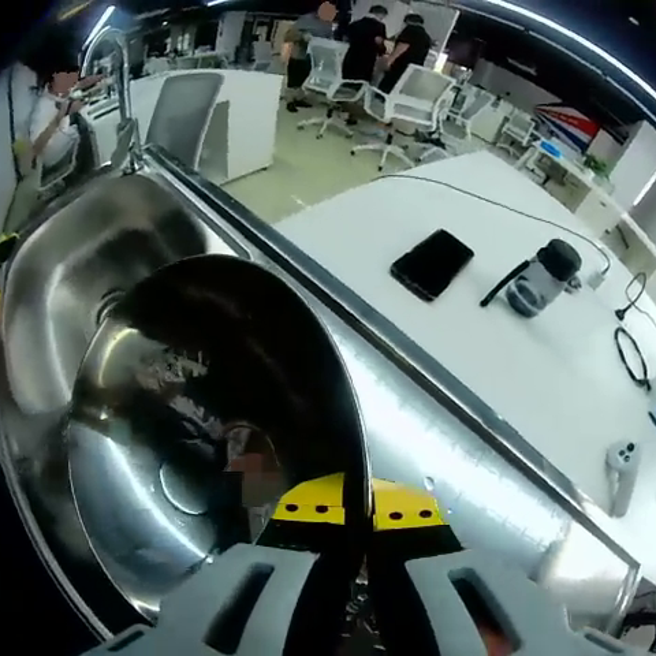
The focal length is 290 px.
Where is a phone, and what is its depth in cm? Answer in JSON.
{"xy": [431, 265], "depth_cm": 39.8}
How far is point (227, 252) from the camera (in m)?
0.289
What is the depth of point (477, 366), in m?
0.334
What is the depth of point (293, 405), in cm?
13.8
